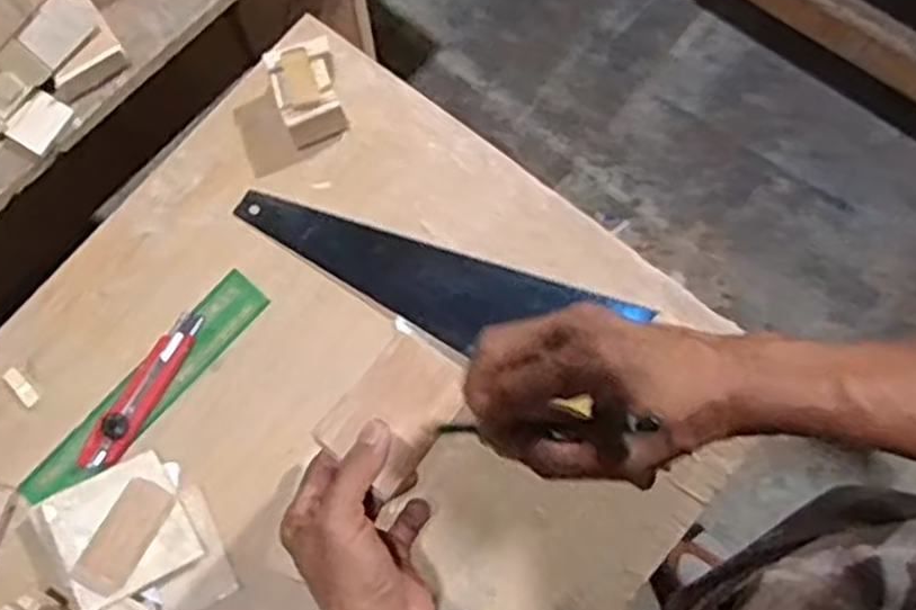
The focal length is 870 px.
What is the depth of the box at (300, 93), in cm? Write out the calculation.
Edges: (291, 45), (322, 141)
Physical size parallel to the image plane ~ 8.7 cm
Apparent size = sqrt((322 - 291)**2 + (141 - 45)**2) = 101 px
Depth = focal length * physical size / apparent size = 870 * 8.7 / 101 = 74.9 cm
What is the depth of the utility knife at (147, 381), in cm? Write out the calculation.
Edges: (202, 315), (85, 471)
Physical size parallel to the image plane ~ 15.6 cm
Apparent size = sqrt((202 - 85)**2 + (471 - 315)**2) = 195 px
Depth = focal length * physical size / apparent size = 870 * 15.6 / 195 = 69.6 cm
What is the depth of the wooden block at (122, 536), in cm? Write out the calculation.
Edges: (156, 483), (89, 589)
Physical size parallel to the image plane ~ 9.3 cm
Apparent size = sqrt((156 - 89)**2 + (589 - 483)**2) = 125 px
Depth = focal length * physical size / apparent size = 870 * 9.3 / 125 = 64.7 cm
